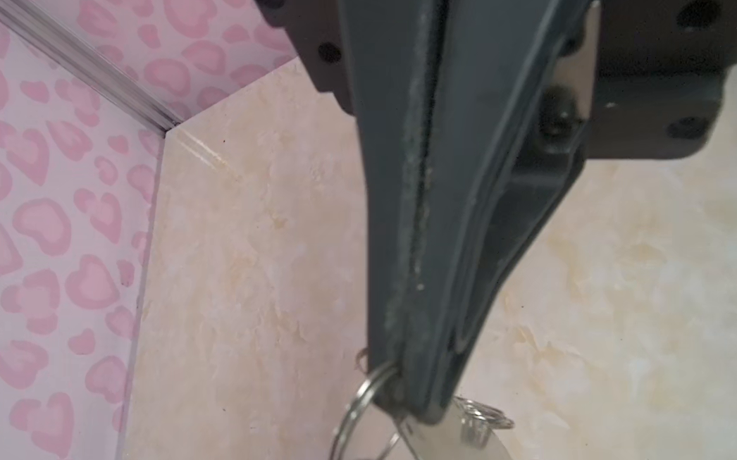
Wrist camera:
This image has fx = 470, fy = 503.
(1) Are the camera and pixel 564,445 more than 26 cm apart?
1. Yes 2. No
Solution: 1
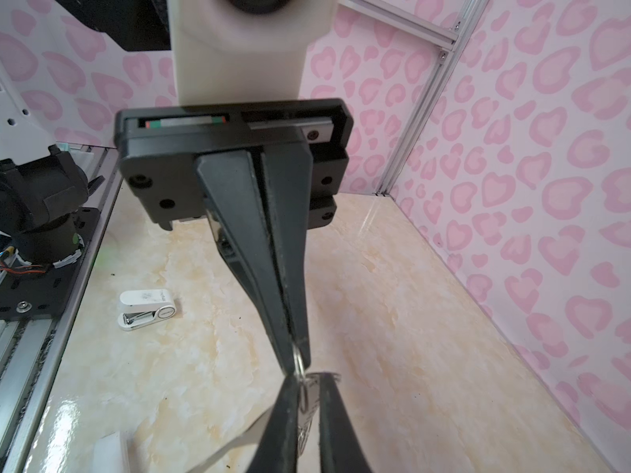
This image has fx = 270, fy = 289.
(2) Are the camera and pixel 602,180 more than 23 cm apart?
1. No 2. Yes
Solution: 2
